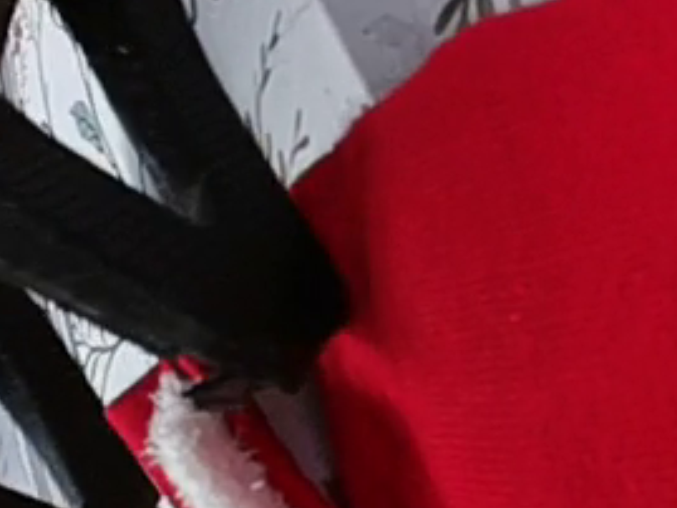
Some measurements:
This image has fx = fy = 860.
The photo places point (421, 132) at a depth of 8.0 cm.
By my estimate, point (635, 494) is 6.0 cm from the camera.
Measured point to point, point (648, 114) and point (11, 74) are 25.6 cm apart.
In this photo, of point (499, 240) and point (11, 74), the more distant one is point (11, 74).
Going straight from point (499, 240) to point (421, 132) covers 1.4 cm.
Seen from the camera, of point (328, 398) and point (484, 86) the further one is point (328, 398).
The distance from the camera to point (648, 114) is 6.1 cm.
